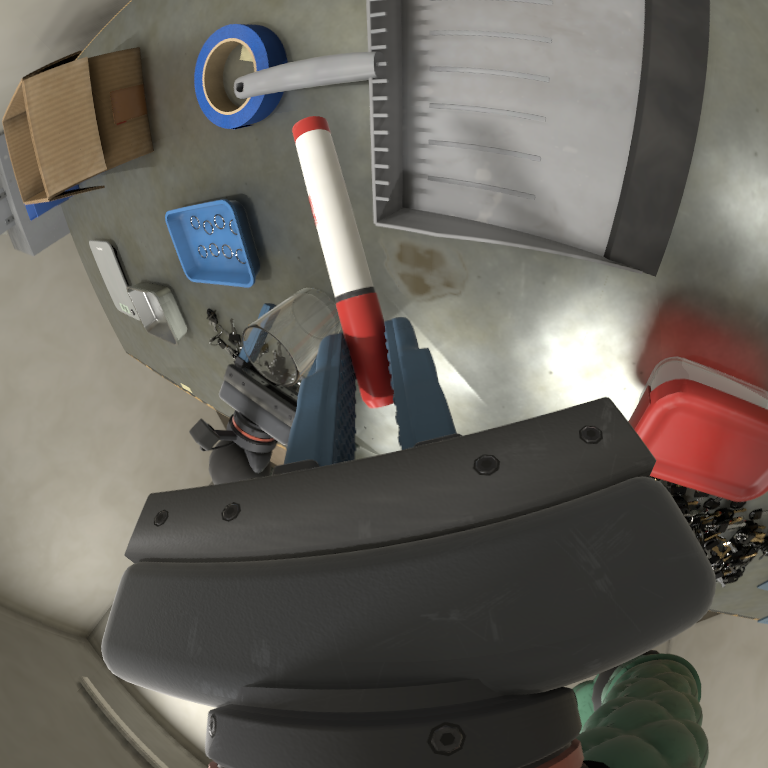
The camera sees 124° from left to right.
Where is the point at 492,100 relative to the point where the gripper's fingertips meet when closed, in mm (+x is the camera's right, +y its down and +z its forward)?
(81, -179, 30)

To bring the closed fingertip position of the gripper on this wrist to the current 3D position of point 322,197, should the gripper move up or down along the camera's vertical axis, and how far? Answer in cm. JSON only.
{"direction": "up", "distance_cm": 6.1}

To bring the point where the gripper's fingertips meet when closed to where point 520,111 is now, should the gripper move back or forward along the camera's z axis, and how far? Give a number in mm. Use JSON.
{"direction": "forward", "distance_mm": 26}

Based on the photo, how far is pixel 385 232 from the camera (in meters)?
0.30

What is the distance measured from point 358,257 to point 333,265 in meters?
0.01

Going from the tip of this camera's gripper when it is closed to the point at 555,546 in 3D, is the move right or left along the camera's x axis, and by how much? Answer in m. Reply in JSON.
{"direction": "right", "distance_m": 0.031}

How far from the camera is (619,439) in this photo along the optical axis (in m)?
0.05

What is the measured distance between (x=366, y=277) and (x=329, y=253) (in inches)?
0.73

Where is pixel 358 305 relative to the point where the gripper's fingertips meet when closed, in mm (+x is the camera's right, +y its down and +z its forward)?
(-4, -15, -13)

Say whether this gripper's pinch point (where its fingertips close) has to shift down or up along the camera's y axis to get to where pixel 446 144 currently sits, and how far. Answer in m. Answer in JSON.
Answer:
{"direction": "up", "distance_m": 0.162}

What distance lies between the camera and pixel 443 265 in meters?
0.30

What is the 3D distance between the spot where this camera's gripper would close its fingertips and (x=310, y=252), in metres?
0.25

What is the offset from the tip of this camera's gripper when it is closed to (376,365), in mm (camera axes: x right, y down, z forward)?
(3, 9, -9)

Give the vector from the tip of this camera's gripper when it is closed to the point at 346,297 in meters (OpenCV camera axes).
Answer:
(-0.009, -0.018, -0.012)

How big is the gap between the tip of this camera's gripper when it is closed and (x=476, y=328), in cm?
20.0

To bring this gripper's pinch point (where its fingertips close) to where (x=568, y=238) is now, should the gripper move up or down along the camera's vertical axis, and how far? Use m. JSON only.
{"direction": "up", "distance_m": 0.091}

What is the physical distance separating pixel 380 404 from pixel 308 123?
0.13 metres

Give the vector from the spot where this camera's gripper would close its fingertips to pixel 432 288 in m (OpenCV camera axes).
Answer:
(0.051, -0.072, 0.167)

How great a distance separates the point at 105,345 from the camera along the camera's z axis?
182.6cm

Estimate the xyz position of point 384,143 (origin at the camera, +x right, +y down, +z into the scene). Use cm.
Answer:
(0.0, -17.2, 21.4)
